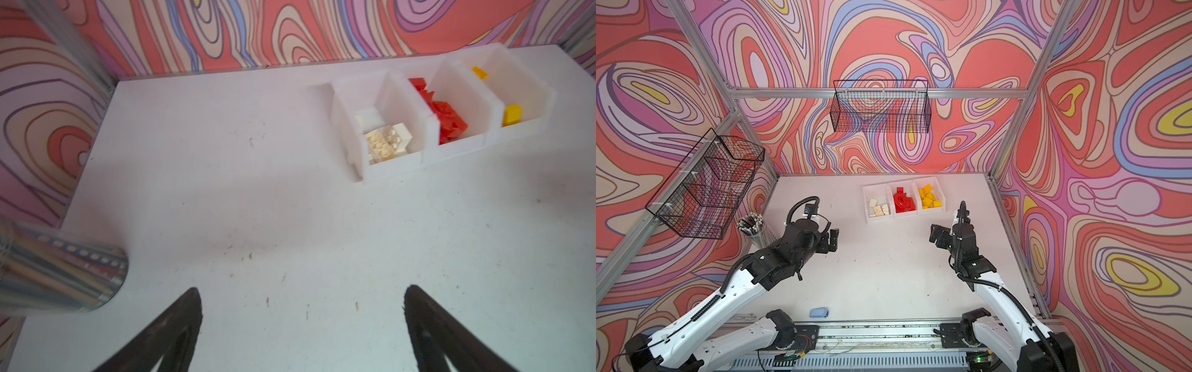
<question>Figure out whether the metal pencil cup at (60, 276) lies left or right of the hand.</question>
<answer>left</answer>
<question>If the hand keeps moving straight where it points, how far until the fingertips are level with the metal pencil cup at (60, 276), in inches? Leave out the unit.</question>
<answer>4.1</answer>
